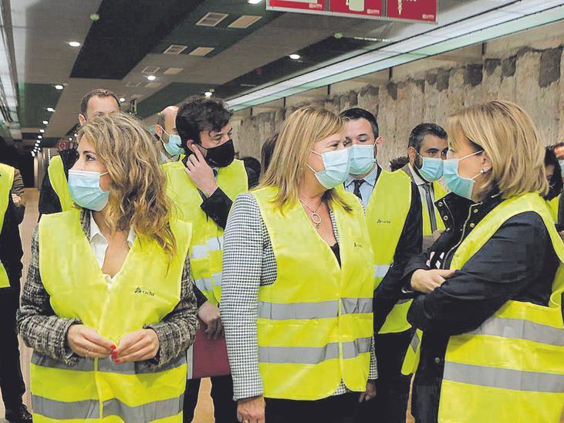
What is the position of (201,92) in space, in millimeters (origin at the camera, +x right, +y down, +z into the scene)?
(-1550, -2294, 11517)

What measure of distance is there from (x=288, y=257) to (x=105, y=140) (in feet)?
2.19

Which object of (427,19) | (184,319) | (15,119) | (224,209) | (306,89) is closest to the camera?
(184,319)

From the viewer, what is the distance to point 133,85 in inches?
419

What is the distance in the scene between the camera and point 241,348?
1.85 metres

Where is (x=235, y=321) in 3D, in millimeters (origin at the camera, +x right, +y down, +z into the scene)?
(-145, 341, 1865)

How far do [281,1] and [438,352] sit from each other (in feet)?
10.6

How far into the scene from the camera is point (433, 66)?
362 inches

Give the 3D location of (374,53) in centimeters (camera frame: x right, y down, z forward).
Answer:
(127, -219, 852)

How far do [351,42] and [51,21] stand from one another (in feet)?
12.1

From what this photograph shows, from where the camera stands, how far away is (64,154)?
8.84 ft

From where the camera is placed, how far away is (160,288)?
5.58 feet

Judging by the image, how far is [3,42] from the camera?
7.63 meters

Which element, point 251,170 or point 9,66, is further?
point 9,66

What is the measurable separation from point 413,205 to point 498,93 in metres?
5.85

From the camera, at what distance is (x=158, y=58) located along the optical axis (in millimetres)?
8547

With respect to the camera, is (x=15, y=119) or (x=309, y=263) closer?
(x=309, y=263)

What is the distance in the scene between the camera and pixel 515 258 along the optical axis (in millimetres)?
1779

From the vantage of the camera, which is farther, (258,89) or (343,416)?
(258,89)

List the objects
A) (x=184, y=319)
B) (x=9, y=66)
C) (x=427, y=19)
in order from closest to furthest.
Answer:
(x=184, y=319), (x=427, y=19), (x=9, y=66)

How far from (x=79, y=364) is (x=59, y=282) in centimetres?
24

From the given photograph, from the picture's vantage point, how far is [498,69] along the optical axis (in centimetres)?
802

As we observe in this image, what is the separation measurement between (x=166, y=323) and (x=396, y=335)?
1404 millimetres
